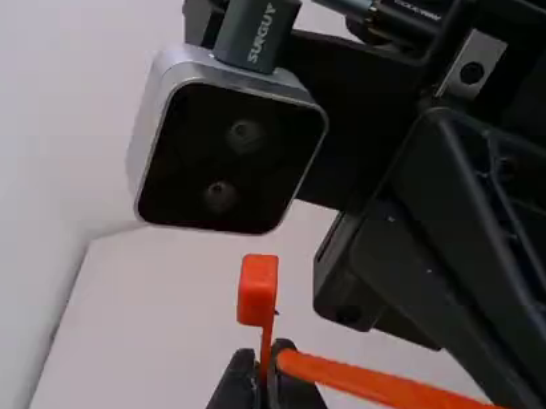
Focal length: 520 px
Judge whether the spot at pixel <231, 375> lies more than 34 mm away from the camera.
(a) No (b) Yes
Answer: b
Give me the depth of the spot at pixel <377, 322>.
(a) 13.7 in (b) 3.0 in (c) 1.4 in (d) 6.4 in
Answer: d
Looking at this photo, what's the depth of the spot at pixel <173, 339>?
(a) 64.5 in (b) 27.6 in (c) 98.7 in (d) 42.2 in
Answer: b
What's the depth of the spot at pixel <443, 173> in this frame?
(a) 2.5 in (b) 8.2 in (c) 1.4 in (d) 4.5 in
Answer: d
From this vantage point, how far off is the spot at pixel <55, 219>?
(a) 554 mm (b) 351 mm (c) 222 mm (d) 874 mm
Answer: d
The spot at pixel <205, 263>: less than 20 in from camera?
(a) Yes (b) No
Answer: b
